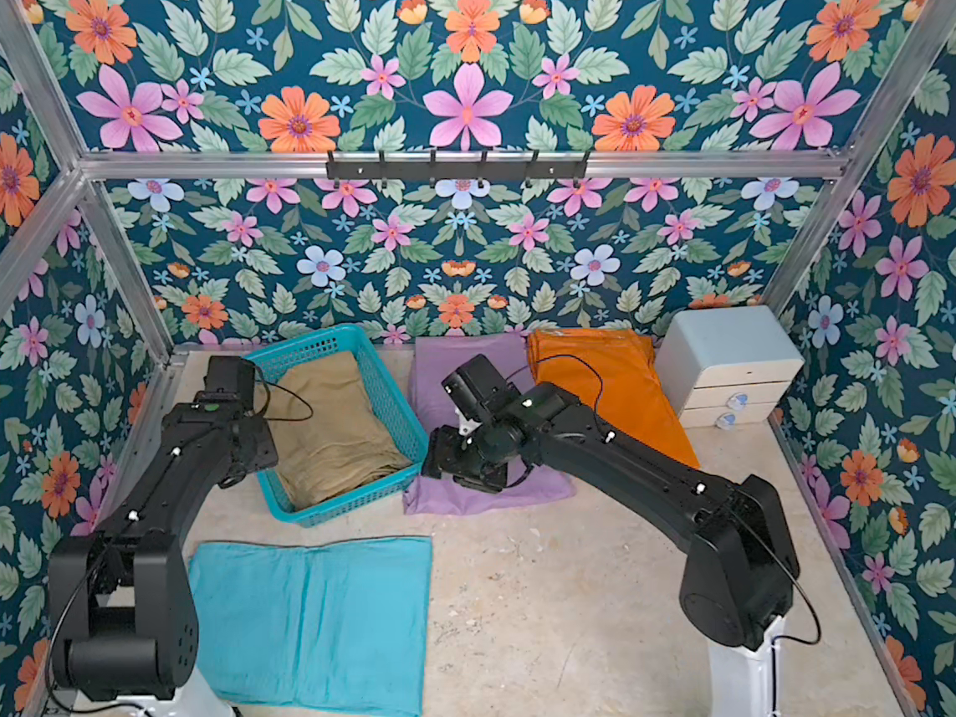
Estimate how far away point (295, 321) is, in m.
1.216
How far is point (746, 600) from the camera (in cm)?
50.4
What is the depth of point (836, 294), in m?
1.010
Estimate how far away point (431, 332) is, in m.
1.237
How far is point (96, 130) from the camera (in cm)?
92.6
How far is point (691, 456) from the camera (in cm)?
104.6
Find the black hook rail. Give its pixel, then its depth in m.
(432, 170), 0.940 m
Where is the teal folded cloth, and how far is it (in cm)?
(341, 625), 86.2 cm
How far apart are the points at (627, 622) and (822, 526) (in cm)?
41.8
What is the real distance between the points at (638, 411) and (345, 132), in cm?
68.4
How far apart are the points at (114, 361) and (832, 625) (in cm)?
123.7
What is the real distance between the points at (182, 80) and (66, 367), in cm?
47.2
